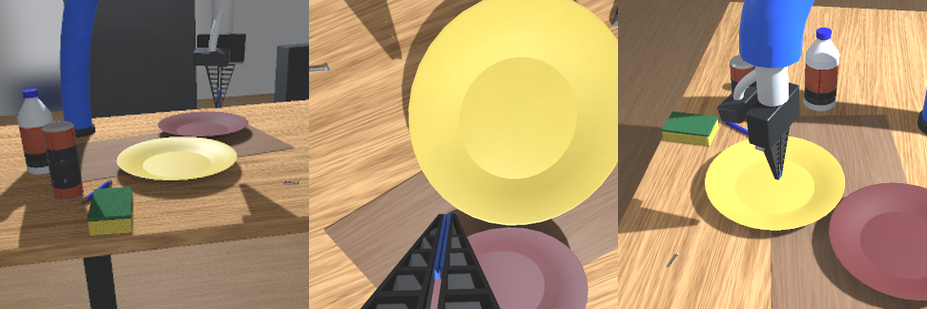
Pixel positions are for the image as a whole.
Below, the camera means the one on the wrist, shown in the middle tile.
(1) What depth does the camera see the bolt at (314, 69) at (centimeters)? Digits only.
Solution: 18.0
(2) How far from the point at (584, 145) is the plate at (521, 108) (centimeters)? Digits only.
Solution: 9.2
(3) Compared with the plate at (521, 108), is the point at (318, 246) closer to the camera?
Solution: no
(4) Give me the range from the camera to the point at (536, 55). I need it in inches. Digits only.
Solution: 7.2
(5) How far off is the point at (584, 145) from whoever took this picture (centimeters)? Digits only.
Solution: 20.7
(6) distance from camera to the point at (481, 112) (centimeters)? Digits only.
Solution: 19.6
